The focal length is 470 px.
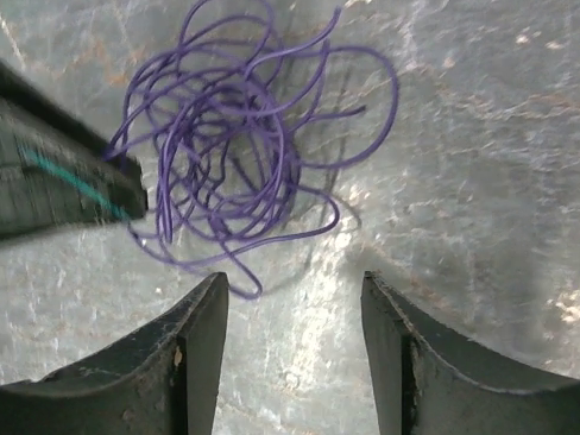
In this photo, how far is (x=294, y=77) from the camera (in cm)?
20.2

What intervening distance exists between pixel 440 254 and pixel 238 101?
101mm

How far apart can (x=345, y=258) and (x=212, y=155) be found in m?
0.080

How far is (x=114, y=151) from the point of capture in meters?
0.178

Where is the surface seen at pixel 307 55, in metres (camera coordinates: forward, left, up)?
(0.200, -0.007, 0.069)

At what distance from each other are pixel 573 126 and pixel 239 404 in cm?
17.9

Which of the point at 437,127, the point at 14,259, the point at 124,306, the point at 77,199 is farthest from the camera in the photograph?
the point at 14,259

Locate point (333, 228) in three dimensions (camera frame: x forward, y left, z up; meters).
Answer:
(0.195, -0.018, -0.005)

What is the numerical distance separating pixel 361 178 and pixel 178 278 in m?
0.105

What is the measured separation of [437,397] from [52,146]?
5.14 inches

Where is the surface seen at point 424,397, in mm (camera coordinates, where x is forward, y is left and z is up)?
(75, -22, -30)

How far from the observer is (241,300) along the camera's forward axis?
215 mm

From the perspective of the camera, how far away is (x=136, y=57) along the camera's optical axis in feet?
0.795

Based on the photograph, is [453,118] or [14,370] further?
[14,370]

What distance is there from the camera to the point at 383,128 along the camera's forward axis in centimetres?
18.5

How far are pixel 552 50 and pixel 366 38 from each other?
0.068 m

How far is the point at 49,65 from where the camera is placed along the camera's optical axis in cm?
27.2

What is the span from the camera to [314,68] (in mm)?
198

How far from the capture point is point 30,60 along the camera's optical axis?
0.916 ft

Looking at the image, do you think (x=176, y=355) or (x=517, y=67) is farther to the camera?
(x=517, y=67)

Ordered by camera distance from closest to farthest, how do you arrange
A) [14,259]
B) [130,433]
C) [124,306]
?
[130,433] < [124,306] < [14,259]

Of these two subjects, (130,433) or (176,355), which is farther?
(176,355)

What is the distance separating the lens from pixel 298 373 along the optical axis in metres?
0.202
